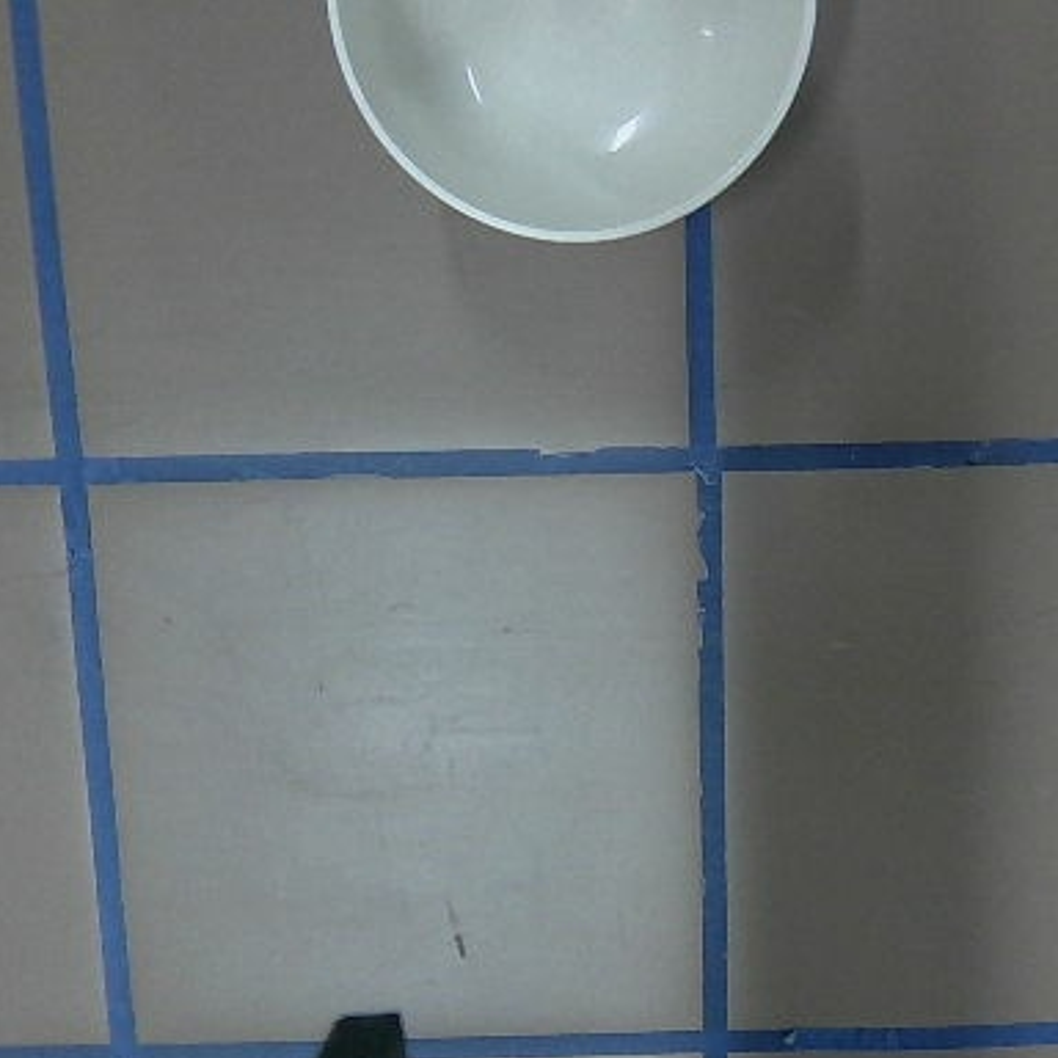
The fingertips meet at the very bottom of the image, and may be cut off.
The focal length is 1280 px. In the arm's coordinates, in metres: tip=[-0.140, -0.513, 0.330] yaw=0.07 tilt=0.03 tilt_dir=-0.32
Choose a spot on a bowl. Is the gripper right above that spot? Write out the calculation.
Bowl: pixel (577, 73)
Where the gripper would land: (709, 619)
Gap right in the image ≈ -0.044 m
Gap up in the image ≈ 0.201 m
Image right, in the arm's axes = (cos(yaw), sin(yaw)) = (cos(0.07), sin(0.07)) = (0.998, 0.070)
Image up, in the arm's axes = (-sin(yaw), cos(yaw)) = (-0.070, 0.998)
Move = gap right × image right + gap up × image up = -0.044 × (0.998, 0.070) + 0.201 × (-0.070, 0.998) = (-0.058, 0.198) m
New position = tip + move = (-0.140, -0.513) + (-0.058, 0.198) = (-0.198, -0.315) m
Distance to move = √((-0.058)² + 0.198²) = 0.206 m
Lined up (within 0.02 m)? 0.206 ≥ 0.02, so no
